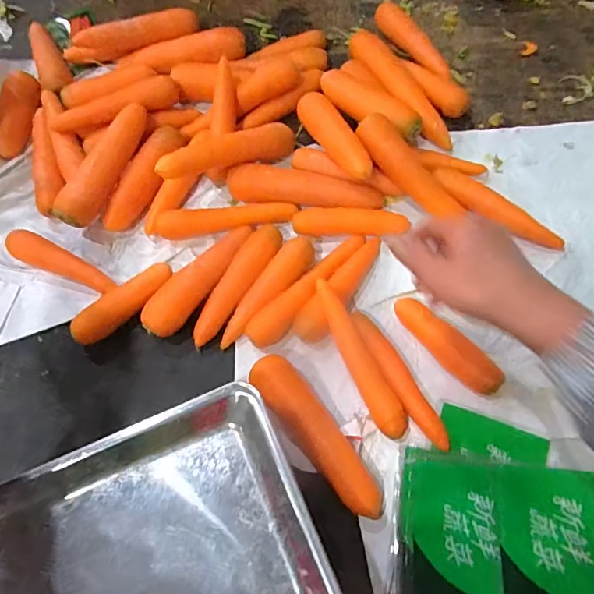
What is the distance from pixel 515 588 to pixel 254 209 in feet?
1.423

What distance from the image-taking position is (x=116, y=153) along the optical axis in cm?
54.4

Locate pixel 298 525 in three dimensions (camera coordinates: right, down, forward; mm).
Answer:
(1, 161, 335)

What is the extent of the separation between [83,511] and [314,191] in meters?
0.379

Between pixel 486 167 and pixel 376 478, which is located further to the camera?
pixel 486 167

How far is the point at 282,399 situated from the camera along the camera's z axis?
0.441 metres

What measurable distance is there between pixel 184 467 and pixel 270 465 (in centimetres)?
6.5

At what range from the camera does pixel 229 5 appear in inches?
27.39

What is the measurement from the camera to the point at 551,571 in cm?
39.7

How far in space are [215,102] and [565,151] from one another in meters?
0.419

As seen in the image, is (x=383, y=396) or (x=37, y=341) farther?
(x=37, y=341)

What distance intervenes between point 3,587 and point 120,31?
614 mm

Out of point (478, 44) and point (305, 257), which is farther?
point (478, 44)

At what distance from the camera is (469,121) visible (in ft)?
1.901

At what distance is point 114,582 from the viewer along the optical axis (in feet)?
1.097

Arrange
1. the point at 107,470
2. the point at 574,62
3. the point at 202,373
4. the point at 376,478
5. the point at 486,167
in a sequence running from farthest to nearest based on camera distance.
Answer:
the point at 574,62 → the point at 486,167 → the point at 202,373 → the point at 376,478 → the point at 107,470

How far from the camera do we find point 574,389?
0.918ft

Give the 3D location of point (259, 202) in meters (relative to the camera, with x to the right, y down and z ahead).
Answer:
(-0.042, -0.108, 0.542)

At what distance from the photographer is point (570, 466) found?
42.8 centimetres

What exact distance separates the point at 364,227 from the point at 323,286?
100mm

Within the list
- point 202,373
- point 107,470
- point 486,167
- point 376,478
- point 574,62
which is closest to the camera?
point 107,470

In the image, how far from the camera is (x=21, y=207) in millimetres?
570

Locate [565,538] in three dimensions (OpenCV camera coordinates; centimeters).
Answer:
(22.9, 20.5, 40.3)
